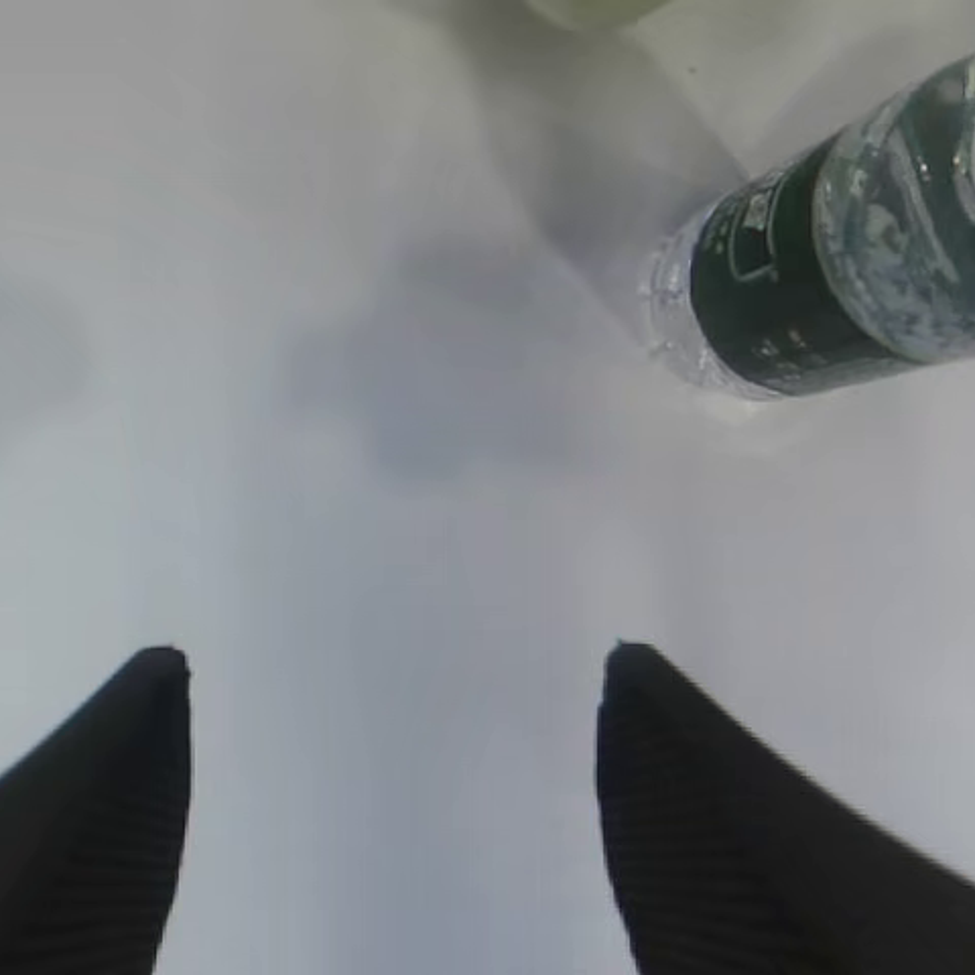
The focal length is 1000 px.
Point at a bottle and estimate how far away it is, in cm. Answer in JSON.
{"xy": [872, 258], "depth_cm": 19.1}
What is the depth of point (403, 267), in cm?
26.5
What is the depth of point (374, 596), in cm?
26.0
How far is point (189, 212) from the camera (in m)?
0.26
